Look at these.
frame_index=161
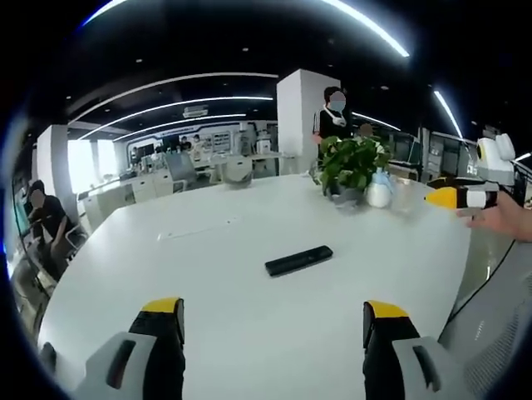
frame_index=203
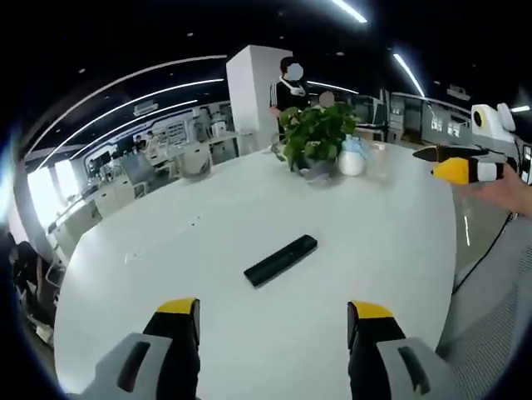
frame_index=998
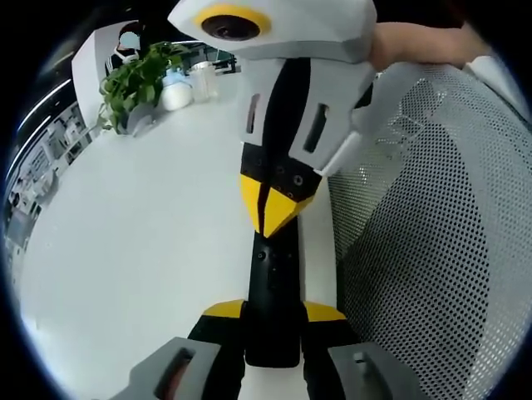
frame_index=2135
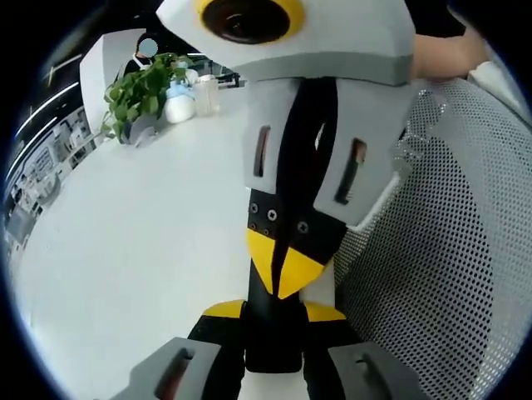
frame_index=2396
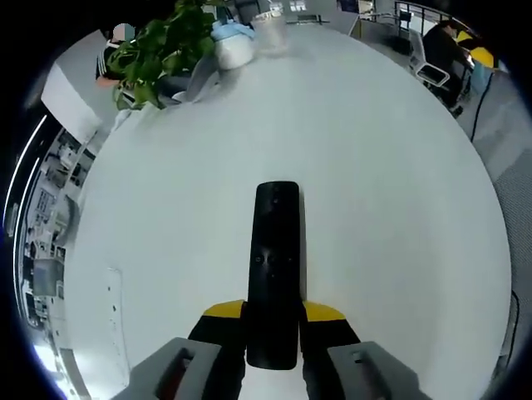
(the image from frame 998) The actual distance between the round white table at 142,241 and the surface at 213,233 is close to 9.2 cm.
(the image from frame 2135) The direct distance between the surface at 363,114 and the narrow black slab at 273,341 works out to 13.8 cm.
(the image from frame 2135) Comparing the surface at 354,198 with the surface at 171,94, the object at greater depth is the surface at 171,94.
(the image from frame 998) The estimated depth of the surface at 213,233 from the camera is 16.6 cm.
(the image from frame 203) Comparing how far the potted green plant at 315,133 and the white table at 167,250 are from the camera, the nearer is the white table.
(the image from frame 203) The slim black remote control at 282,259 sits 31.2 cm from the camera.
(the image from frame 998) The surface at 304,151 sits 9.9 cm from the camera.
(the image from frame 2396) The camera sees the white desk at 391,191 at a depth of 14.4 cm.
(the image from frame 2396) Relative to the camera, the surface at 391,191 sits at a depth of 14.4 cm.
